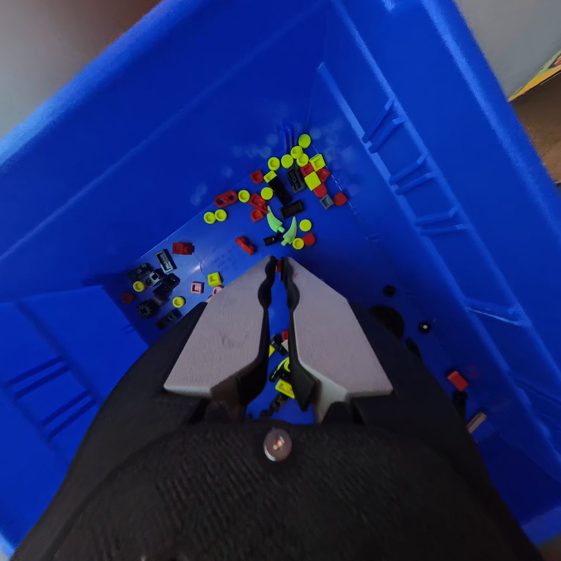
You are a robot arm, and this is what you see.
How far back from the lens is point (x=273, y=483), in centimeters? -> 4.4
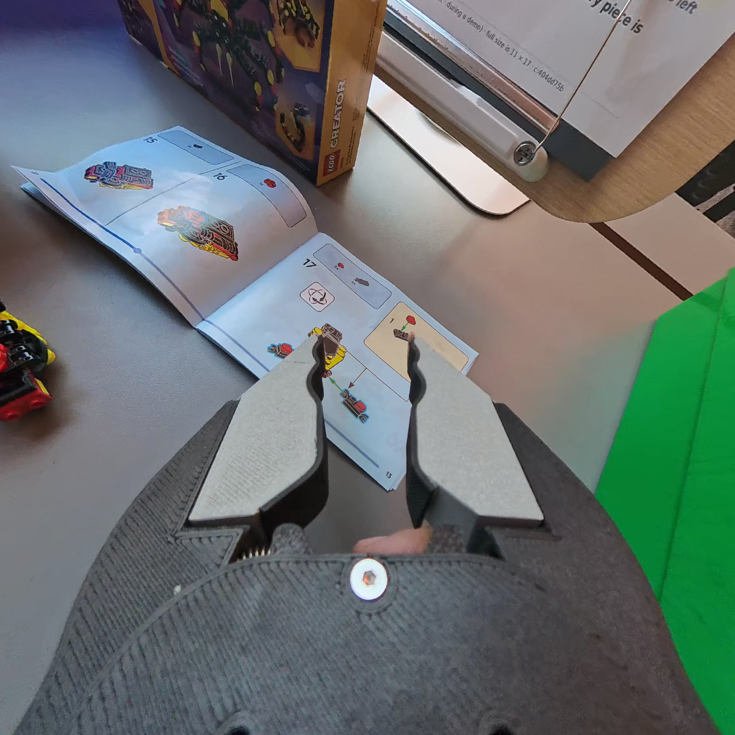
How far back from the lens is point (x=241, y=45), in centimeters? -> 18.4
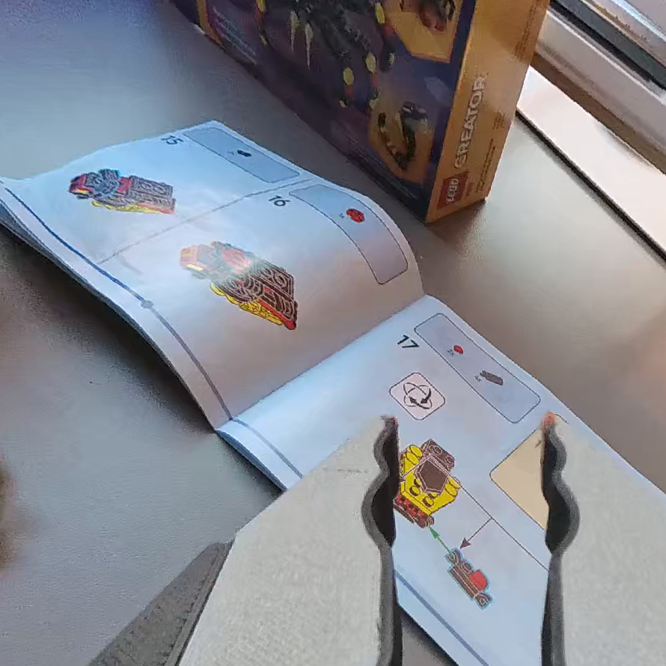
How far back from the lens is point (x=485, y=343), in centimeters? -> 23.8
